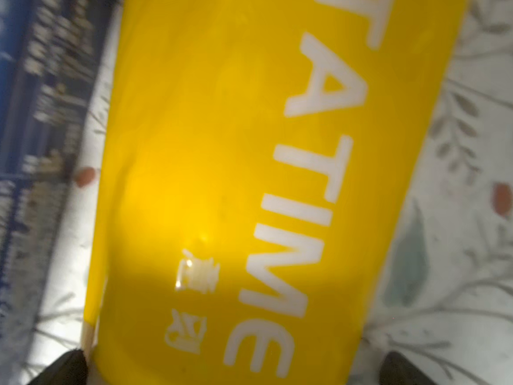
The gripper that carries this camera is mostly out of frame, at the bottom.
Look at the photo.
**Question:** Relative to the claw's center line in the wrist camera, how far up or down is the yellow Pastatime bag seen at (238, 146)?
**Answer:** Up: 70 mm

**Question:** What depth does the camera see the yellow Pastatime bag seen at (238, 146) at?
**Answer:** 62 mm

